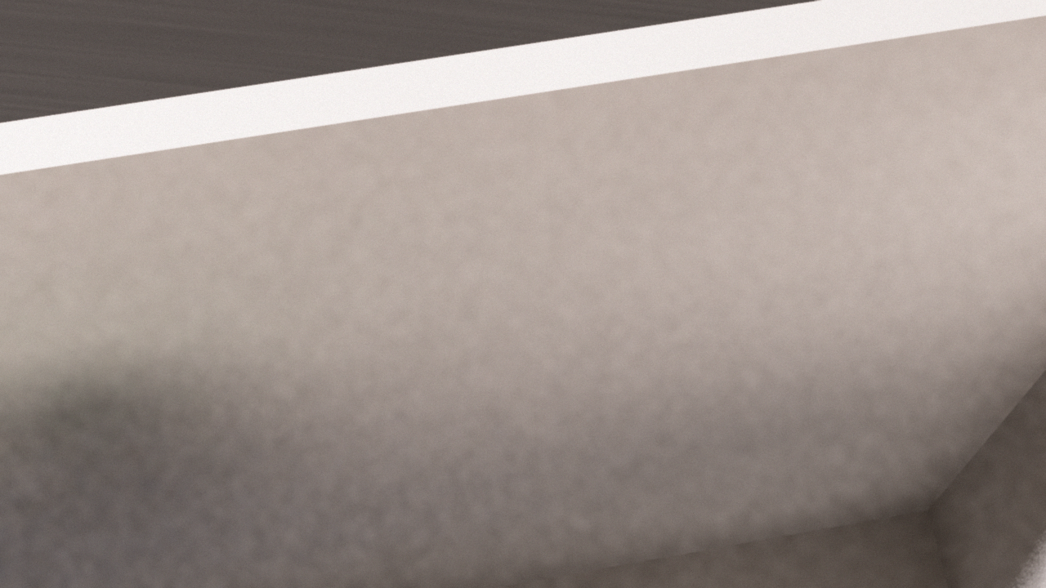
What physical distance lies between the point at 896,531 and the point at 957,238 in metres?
0.147

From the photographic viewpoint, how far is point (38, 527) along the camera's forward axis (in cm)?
48.4

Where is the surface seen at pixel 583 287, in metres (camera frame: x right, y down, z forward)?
(0.008, -0.001, 0.434)

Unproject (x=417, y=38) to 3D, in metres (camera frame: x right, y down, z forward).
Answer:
(-0.018, -0.044, 0.609)

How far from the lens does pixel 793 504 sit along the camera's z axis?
1.851 ft

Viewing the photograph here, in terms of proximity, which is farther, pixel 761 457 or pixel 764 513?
pixel 764 513

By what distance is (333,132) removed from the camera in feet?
1.202

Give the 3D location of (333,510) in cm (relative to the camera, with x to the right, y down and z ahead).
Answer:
(-2.7, 3.1, 50.7)

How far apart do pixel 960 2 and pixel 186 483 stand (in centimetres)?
14.8

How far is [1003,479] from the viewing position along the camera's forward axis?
0.546 metres

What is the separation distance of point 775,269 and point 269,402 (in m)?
0.067

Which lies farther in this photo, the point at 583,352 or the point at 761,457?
the point at 761,457

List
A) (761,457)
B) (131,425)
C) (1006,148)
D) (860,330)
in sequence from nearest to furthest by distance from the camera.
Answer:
(1006,148)
(131,425)
(860,330)
(761,457)

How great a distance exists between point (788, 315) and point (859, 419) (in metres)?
0.062

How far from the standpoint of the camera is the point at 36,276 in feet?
1.274

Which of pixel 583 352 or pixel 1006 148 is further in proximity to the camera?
pixel 583 352

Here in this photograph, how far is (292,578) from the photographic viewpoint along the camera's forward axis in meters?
0.540

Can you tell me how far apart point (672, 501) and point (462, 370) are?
97mm

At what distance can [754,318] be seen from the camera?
18.20 inches

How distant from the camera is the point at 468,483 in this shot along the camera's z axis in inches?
20.06

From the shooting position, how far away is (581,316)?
0.445 meters

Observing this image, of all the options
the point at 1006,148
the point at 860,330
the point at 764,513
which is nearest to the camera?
the point at 1006,148

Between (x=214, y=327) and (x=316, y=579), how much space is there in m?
0.132
